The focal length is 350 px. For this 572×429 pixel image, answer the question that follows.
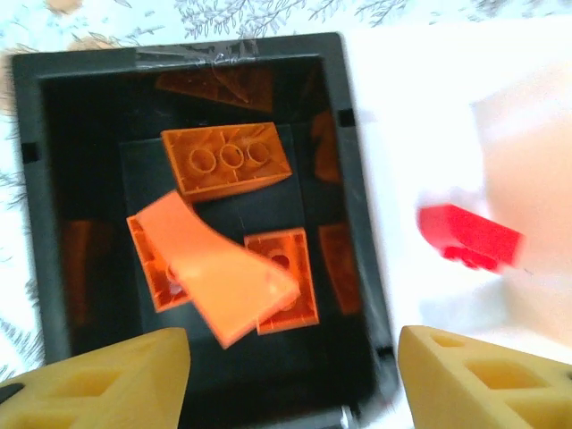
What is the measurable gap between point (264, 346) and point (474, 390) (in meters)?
0.150

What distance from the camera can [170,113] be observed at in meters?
0.164

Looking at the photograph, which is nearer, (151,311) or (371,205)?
(371,205)

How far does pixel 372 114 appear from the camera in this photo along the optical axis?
0.701ft

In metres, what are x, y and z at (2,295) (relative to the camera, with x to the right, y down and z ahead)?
(-0.152, 0.042, 0.182)

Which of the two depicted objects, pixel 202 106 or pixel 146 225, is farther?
pixel 202 106

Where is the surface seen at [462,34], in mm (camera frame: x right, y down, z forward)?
(75, -78, 149)

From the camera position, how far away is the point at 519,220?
202mm

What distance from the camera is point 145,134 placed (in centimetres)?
18.6

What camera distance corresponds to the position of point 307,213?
7.68 inches

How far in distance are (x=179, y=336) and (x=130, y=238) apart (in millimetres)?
121

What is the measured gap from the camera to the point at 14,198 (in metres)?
0.186

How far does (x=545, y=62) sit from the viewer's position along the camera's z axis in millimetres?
166

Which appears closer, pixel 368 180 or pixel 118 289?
pixel 368 180

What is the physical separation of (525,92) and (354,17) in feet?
0.361

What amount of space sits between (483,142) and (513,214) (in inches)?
1.97

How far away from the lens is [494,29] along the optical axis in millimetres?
151

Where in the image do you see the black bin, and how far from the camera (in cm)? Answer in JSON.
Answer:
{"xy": [31, 179], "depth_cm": 11.6}
